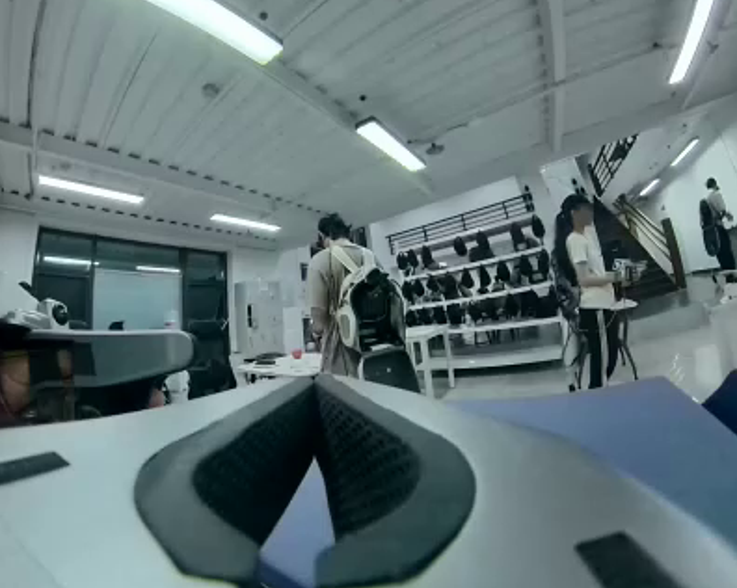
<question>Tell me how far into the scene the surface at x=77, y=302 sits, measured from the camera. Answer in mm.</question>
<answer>Roughly 3029 millimeters.</answer>
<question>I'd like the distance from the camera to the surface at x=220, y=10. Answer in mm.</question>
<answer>Close to 816 millimeters.</answer>
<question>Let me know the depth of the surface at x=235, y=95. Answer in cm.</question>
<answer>Its depth is about 182.5 centimeters.</answer>
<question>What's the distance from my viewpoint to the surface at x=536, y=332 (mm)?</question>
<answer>Its depth is about 4225 millimeters.</answer>
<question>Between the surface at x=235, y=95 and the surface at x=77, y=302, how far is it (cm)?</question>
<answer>Somewhere around 411.7 centimeters.</answer>
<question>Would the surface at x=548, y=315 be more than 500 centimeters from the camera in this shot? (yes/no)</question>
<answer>no</answer>
